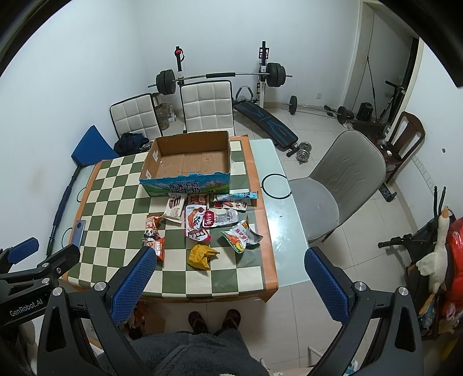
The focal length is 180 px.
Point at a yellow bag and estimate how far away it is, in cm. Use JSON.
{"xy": [201, 256], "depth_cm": 50.5}
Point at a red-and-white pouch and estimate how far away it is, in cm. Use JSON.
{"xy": [196, 223], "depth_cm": 60.6}
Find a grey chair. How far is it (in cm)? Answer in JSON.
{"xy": [341, 179], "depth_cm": 88.5}
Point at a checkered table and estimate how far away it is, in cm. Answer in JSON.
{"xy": [115, 197], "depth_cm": 69.2}
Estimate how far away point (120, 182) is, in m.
0.740
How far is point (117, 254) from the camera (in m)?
0.540
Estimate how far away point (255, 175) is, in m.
0.727
